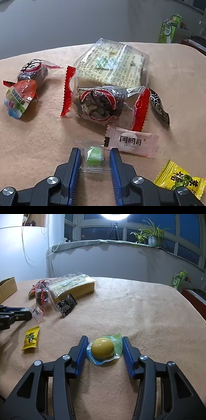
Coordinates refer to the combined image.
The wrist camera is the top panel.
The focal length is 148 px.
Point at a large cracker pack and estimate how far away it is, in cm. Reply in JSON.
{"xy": [112, 65], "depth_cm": 17.1}
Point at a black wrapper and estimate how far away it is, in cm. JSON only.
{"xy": [159, 108], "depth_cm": 15.3}
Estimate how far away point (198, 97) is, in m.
0.198
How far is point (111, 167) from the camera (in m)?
0.109
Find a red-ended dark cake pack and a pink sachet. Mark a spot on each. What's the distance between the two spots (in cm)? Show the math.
Red-ended dark cake pack: at (103, 105), depth ≈ 12.4 cm
Pink sachet: at (132, 142), depth ≈ 12.7 cm
Difference in the image plane ≈ 4.2 cm
Depth difference = 12.7 - 12.4 = 0.3 cm
Straight-line distance = √(difference in the image plane² + depth difference²) = √(4.2² + 0.3²) = 4.2 cm
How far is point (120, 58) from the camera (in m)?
0.184
